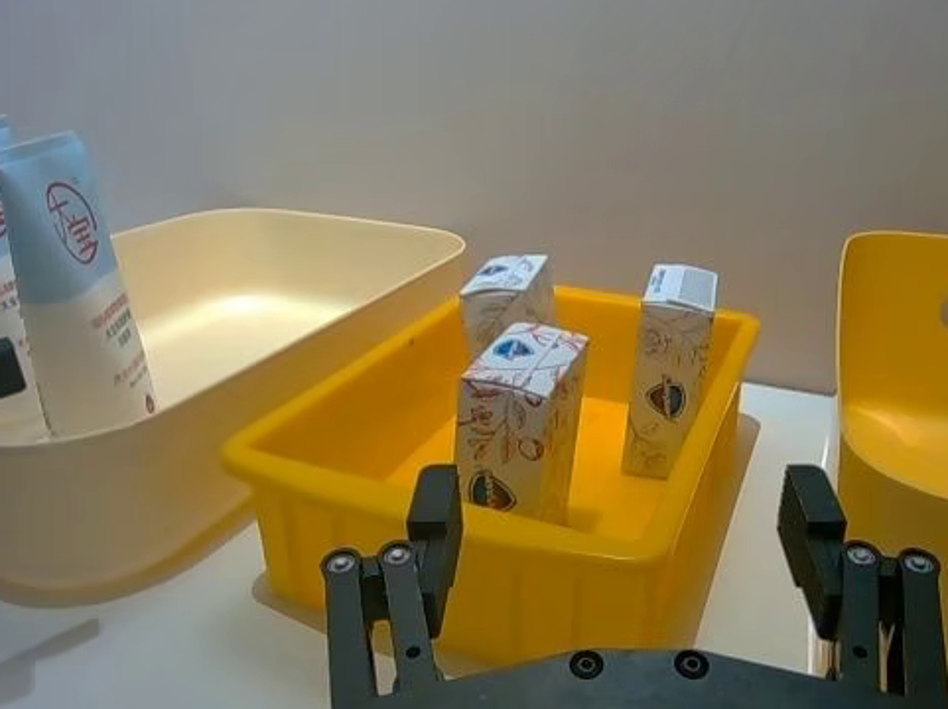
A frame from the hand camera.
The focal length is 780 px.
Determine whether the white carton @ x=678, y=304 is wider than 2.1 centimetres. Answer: Yep.
